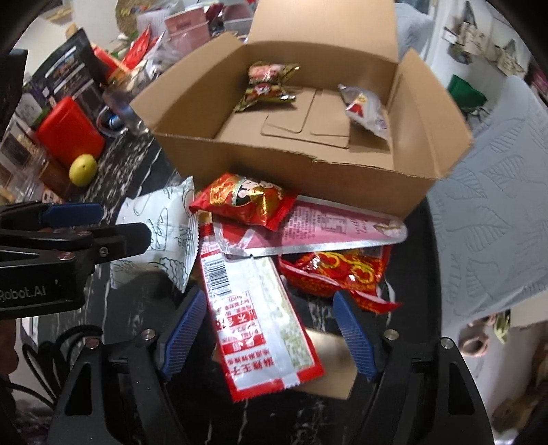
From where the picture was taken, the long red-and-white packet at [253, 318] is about 123 mm away.
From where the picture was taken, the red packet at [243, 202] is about 136 mm away.
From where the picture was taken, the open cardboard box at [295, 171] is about 140 mm away.
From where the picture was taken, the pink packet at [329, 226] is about 152 mm away.
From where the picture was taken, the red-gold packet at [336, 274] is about 137 mm away.
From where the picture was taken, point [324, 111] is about 251 mm away.
